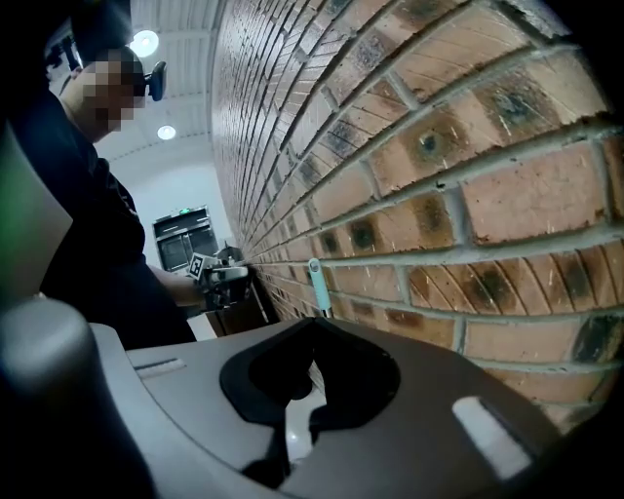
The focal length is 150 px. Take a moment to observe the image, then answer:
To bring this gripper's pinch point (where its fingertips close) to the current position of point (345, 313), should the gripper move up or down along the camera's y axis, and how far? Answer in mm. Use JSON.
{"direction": "down", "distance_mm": 71}

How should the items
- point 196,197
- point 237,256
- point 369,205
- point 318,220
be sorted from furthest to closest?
point 196,197 → point 237,256 → point 318,220 → point 369,205

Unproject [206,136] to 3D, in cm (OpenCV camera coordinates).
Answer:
(-388.2, -398.5, 385.3)

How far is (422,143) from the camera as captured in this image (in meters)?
0.09

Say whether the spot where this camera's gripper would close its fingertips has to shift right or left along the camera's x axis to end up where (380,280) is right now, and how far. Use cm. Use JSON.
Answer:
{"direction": "right", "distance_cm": 9.0}

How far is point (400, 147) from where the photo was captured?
0.10 m

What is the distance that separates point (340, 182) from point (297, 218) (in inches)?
5.64

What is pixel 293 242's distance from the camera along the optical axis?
35.6cm

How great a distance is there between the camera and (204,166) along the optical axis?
12.855 feet

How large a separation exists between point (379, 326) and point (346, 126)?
270mm

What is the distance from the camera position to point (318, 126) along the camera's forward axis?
17.1cm

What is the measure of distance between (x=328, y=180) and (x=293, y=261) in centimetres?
25.4

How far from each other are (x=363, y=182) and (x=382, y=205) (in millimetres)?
34

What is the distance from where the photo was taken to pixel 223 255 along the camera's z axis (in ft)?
6.98

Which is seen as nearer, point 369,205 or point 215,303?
point 369,205

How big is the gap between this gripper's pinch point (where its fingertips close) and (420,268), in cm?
11.7

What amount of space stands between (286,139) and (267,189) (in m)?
0.18

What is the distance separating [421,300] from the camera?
0.13 metres

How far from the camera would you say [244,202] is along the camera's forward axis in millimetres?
787

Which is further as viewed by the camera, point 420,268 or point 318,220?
point 318,220

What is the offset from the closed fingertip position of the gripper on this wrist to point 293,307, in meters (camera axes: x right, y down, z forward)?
(-0.073, 0.192, 0.462)

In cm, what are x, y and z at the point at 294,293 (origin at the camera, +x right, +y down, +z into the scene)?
(-6.5, 16.2, 49.3)

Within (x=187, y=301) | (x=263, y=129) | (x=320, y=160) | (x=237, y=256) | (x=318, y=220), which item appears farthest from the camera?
(x=237, y=256)

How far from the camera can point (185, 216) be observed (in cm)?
365.5

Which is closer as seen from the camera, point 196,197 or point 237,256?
point 237,256

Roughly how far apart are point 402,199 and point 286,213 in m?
0.27

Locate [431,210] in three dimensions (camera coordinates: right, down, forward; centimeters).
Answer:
(9.9, -3.1, 10.2)
